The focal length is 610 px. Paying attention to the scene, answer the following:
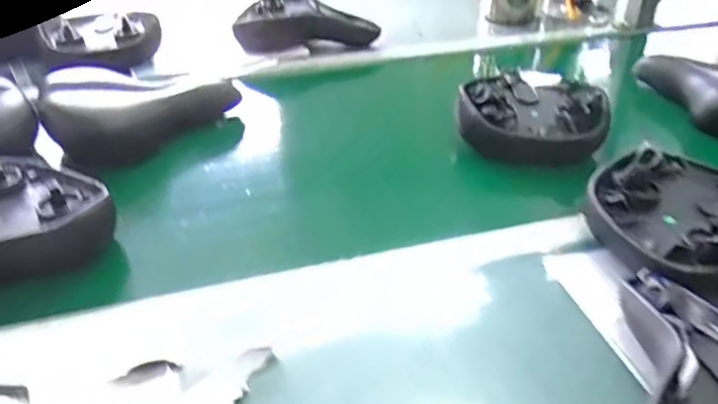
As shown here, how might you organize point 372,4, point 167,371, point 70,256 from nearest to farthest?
1. point 167,371
2. point 70,256
3. point 372,4

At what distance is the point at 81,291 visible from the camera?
2.036 ft

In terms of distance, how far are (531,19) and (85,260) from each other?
96.9 centimetres

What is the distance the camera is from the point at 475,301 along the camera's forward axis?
53.5cm

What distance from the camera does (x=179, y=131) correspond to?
0.81 m

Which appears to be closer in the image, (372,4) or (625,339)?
(625,339)

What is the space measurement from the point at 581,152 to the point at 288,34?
0.59 meters

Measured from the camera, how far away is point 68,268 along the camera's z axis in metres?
0.60

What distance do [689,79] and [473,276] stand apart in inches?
21.99

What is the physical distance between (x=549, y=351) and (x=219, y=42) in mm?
1143

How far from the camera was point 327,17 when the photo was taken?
107.0cm

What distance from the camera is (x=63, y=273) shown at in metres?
0.60

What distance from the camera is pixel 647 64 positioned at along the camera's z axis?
0.95 m

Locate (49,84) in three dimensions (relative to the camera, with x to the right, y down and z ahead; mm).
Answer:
(-411, -156, 809)

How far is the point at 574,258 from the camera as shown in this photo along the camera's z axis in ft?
1.94

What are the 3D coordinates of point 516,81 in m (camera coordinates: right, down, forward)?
(0.225, -0.173, 0.873)

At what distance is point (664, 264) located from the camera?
0.52 m

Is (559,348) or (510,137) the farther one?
(510,137)

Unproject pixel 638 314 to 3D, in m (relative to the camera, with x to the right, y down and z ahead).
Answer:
(0.222, 0.090, 0.484)

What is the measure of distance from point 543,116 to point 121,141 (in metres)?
0.53

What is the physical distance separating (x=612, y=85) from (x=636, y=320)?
3.082ft

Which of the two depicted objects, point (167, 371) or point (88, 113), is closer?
point (167, 371)

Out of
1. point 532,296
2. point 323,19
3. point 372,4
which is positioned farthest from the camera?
point 372,4
